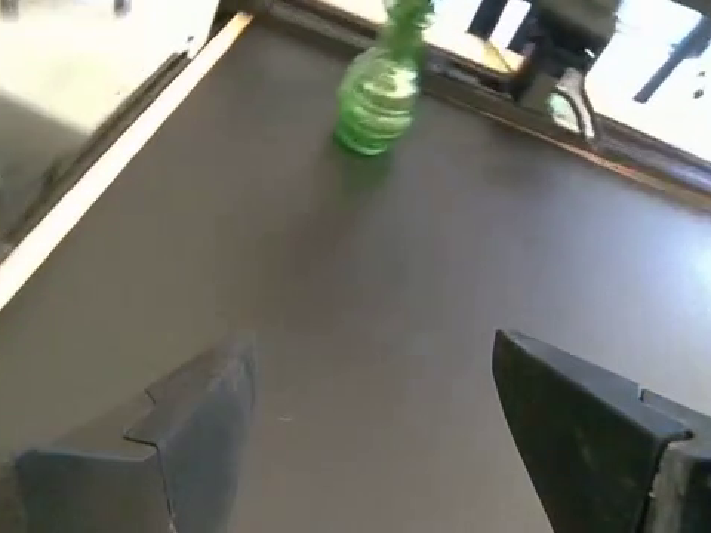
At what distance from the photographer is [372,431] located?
0.309 metres

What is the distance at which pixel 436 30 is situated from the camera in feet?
2.012

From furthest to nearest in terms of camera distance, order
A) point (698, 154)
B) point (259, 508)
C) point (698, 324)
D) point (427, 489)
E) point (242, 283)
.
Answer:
point (698, 154), point (698, 324), point (242, 283), point (427, 489), point (259, 508)

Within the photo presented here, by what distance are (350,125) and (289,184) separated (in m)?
0.083

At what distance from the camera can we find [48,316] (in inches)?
11.27

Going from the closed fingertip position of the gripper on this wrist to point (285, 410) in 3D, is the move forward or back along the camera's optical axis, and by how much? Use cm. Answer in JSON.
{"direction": "forward", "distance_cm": 19.0}

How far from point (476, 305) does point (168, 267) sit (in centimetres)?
24.0

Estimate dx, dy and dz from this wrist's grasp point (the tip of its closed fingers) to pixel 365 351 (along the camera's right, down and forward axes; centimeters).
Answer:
(-0.1, 4.2, 23.2)

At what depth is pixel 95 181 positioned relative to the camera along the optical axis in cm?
35.1

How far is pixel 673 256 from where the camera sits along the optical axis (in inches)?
20.51

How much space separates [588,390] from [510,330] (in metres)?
0.331

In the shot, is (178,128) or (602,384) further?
(178,128)

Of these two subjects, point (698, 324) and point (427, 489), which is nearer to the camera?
point (427, 489)

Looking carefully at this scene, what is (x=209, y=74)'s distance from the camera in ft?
1.523

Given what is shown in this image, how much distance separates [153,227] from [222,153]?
0.325 ft

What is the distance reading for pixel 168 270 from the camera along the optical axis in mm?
329

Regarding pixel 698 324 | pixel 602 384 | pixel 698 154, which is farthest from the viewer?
pixel 698 154

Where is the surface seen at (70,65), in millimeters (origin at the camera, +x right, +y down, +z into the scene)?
(-253, -178, 416)

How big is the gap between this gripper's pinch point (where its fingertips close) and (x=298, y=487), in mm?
204

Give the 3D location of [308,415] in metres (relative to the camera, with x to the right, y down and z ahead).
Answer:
(-0.030, 0.094, 0.302)

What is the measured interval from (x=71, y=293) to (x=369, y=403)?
20.4 cm

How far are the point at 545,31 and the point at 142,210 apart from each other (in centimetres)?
42.7

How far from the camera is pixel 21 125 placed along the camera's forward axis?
363 mm

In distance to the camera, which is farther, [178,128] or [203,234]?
[178,128]

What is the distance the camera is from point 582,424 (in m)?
0.075

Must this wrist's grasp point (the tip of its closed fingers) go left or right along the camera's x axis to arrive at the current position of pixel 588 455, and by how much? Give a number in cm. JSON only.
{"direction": "right", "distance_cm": 2.8}

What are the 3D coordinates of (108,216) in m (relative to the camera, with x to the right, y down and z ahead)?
(-0.177, -0.035, 0.338)
